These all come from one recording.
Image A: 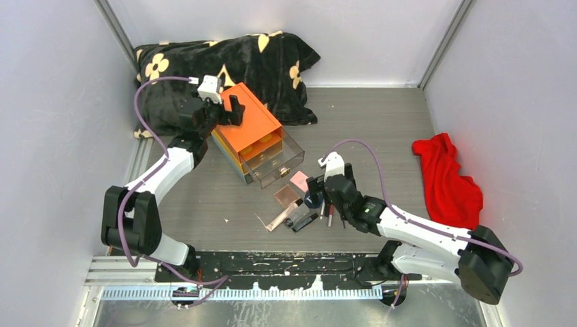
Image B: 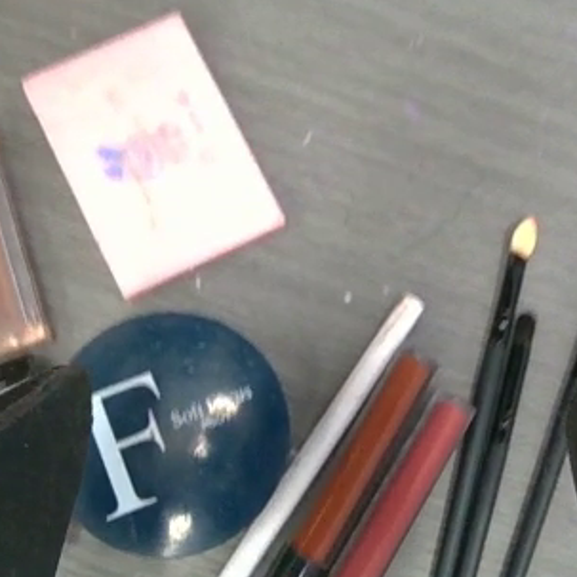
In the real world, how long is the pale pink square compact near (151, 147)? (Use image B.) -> 2.9 in
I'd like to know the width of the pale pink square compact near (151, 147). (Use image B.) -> 2.0 in
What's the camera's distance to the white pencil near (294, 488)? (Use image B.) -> 9.2 in
